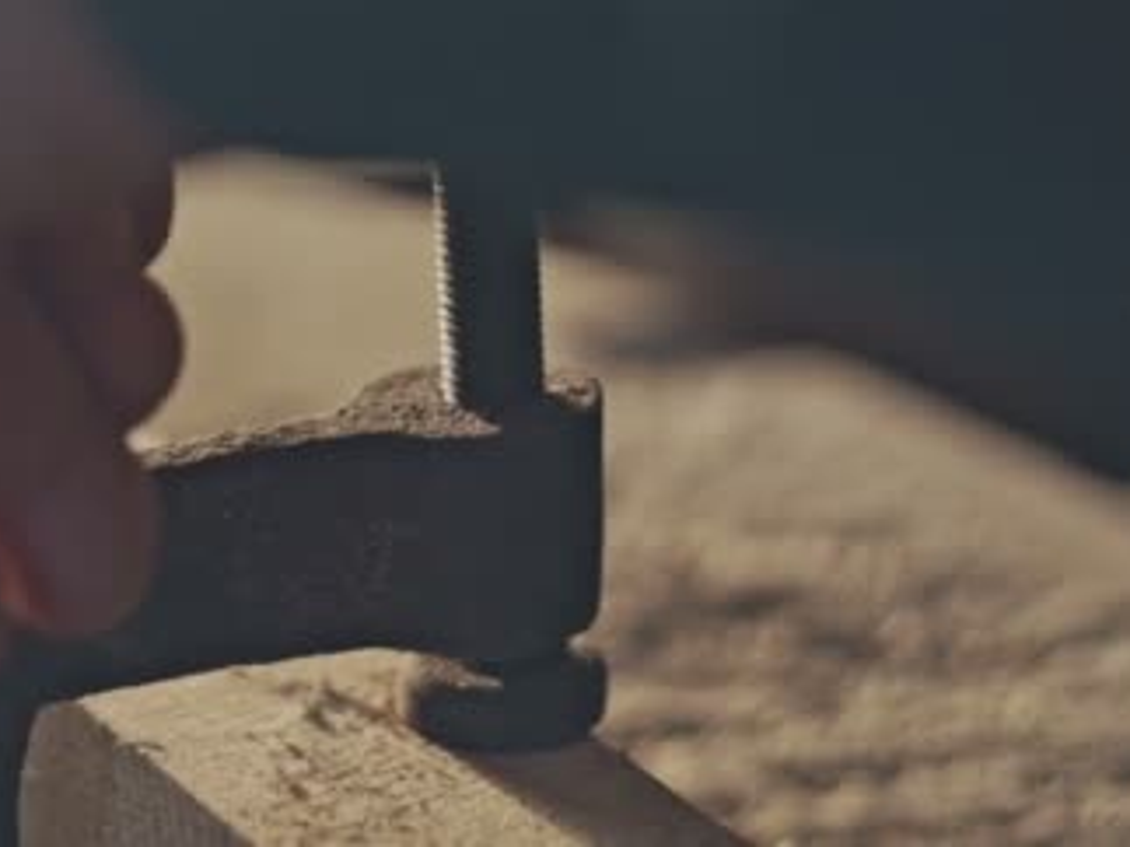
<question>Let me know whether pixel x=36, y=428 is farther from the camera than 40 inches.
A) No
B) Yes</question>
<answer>A)</answer>
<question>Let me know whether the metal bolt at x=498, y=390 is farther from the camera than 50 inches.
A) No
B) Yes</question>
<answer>A)</answer>
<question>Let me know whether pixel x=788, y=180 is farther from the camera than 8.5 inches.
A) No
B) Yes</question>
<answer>B)</answer>
